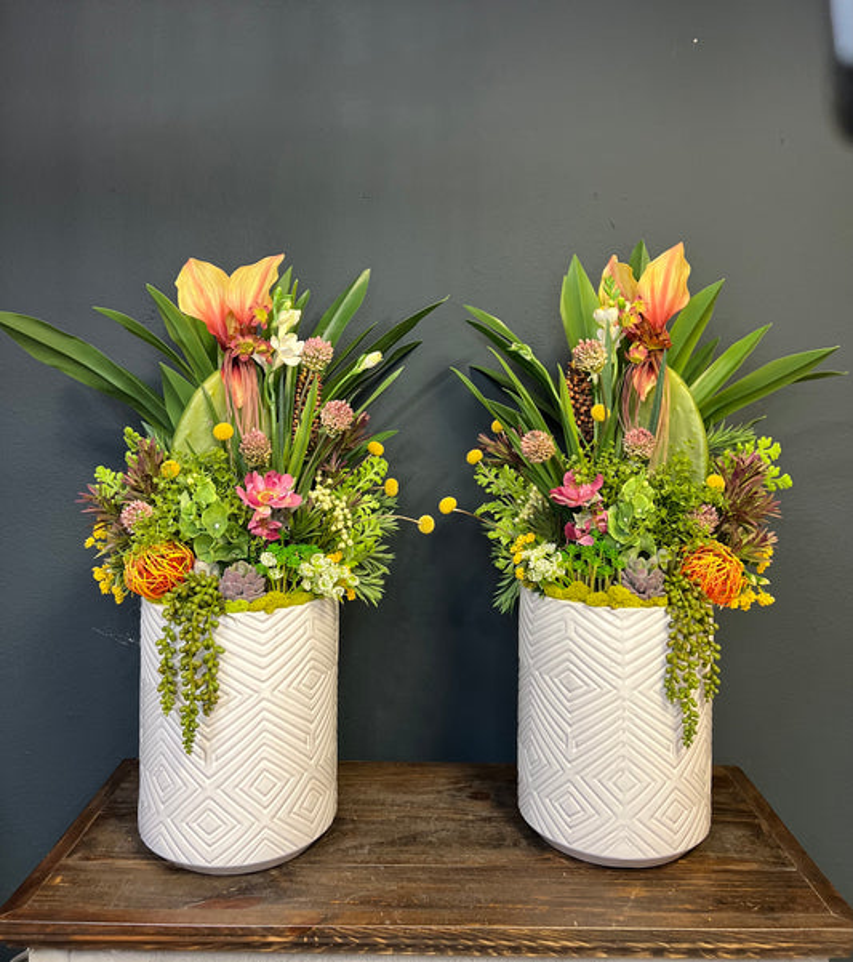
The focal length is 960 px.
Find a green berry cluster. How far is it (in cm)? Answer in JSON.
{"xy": [191, 650], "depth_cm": 101.2}
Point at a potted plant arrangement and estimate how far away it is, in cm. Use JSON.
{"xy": [628, 546], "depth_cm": 106.1}
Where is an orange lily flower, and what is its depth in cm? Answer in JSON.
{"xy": [234, 324], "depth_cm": 112.1}
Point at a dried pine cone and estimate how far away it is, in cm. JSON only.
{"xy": [581, 400], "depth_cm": 115.8}
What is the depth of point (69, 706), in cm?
135.8
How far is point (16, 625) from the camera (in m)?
1.350
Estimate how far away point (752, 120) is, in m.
1.335
